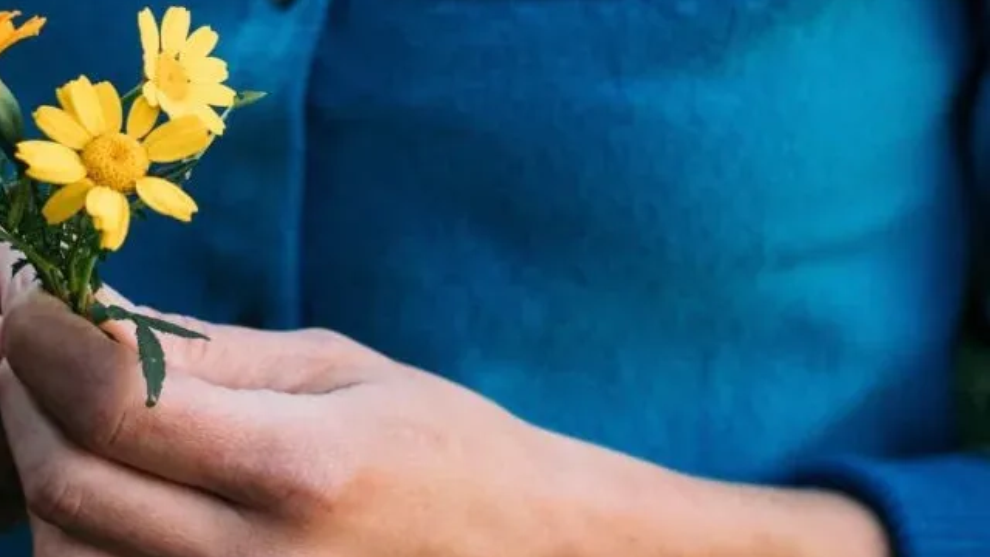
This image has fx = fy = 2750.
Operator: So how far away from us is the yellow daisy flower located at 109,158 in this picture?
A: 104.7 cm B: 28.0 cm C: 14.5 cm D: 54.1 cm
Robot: D
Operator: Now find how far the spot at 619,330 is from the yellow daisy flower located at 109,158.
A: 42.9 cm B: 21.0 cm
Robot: B
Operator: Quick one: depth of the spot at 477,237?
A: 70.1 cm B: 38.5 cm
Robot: A
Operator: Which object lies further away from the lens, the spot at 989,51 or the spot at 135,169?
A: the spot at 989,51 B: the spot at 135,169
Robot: A
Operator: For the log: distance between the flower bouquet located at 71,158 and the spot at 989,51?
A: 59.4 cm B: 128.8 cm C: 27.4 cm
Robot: C
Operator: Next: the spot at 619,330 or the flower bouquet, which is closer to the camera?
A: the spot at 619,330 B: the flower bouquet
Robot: B
